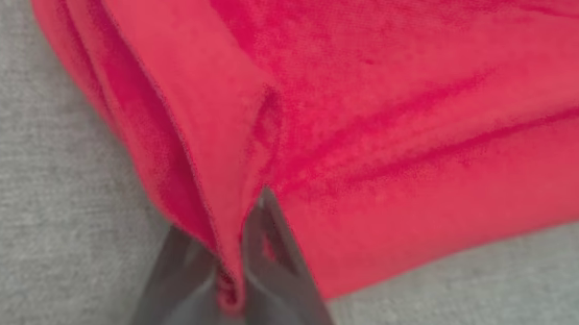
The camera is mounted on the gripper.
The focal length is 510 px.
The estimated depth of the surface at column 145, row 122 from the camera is 8.8 centimetres.
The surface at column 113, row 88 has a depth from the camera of 8.9 centimetres.
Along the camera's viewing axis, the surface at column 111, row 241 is 9.1 centimetres out.
